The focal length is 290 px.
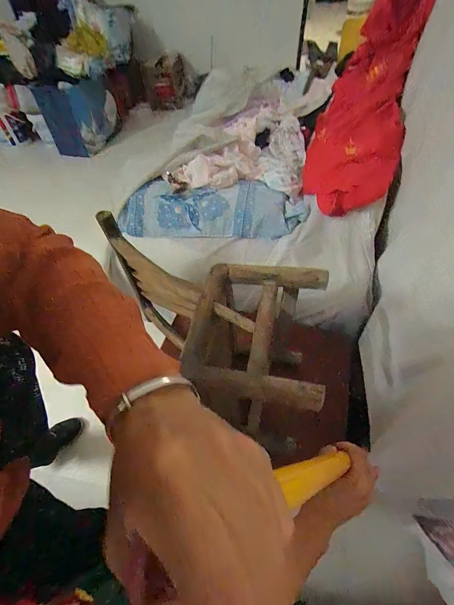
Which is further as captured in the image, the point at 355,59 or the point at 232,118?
the point at 232,118

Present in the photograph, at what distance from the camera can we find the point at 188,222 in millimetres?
978

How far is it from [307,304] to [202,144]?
755 millimetres

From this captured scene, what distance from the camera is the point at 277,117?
145.8 cm

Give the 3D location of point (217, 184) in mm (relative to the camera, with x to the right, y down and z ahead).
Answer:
(-33, -398, 1022)

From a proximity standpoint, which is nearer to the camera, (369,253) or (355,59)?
(369,253)

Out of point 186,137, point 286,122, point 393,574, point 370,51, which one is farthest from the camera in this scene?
point 286,122

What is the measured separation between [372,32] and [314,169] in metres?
0.493

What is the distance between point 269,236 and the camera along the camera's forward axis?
943 mm

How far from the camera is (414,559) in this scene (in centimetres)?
71.9

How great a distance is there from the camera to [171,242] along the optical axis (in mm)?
990

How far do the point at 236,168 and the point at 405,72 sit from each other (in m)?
0.575

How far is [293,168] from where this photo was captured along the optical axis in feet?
4.493

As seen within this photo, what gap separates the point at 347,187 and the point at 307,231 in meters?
0.161

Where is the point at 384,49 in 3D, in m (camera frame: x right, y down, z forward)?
(0.500, -0.805, 1.004)

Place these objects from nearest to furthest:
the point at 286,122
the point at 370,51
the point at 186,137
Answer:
the point at 370,51 < the point at 186,137 < the point at 286,122

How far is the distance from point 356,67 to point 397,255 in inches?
26.04

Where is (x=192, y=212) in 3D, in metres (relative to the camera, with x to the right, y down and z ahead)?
(-0.116, -0.291, 0.971)

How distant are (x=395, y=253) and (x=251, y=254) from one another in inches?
16.52

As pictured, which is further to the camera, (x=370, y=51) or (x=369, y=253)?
(x=370, y=51)

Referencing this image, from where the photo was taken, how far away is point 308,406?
1.455 ft

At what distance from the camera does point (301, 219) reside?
3.085 ft

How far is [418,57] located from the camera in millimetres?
953
